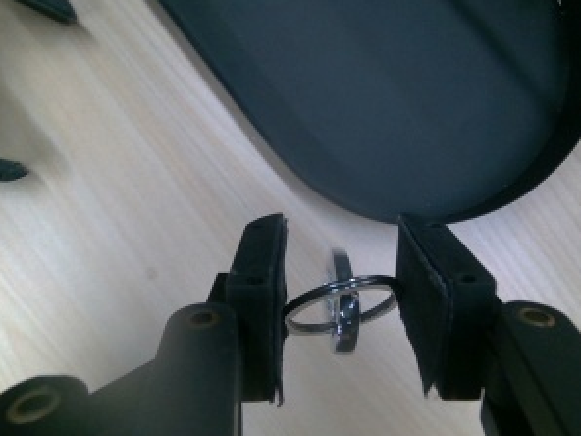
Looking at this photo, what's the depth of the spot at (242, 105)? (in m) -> 0.21 meters
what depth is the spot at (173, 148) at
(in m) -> 0.22 meters
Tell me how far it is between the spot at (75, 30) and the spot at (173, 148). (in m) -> 0.08 meters
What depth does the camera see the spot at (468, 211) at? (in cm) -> 20 centimeters
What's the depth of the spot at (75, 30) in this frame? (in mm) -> 221 millimeters
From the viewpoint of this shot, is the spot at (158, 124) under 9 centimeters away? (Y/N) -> N
